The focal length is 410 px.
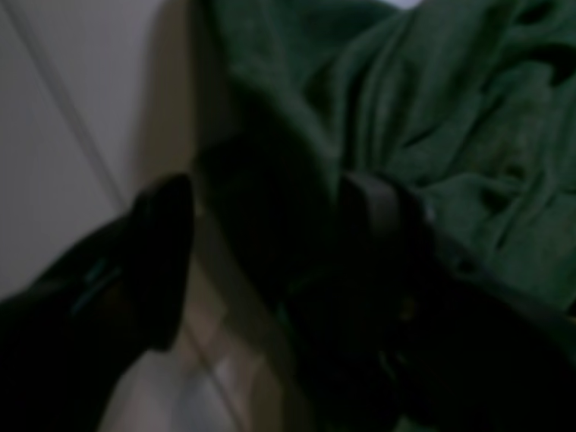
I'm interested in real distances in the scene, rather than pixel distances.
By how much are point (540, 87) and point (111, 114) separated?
0.230 metres

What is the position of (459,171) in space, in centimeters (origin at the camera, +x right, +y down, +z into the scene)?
(8.3, -2.1, 20.4)

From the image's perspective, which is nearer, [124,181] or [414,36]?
[124,181]

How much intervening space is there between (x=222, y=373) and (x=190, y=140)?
8.5 cm

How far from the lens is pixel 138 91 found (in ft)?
0.432

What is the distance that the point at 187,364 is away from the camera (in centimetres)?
14.1

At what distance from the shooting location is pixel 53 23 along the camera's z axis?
0.389 feet

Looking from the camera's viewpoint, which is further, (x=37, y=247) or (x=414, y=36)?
(x=414, y=36)

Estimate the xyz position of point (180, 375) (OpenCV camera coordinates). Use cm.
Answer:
(-3.7, 5.6, 14.0)

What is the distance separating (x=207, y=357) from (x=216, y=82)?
9.8 centimetres

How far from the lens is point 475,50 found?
0.204 meters

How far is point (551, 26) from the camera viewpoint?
0.800 ft

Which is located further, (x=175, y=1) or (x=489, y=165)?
(x=489, y=165)

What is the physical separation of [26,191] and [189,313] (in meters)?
0.063

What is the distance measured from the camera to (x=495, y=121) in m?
0.221

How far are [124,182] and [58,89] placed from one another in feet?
0.103

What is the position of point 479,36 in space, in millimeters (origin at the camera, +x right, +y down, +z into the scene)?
(92, -86, 205)

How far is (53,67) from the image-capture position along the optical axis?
11.8 cm

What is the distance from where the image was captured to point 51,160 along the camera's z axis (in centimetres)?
11.8

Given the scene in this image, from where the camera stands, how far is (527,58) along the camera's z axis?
239 millimetres

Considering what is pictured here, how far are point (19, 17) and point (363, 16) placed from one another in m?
0.120
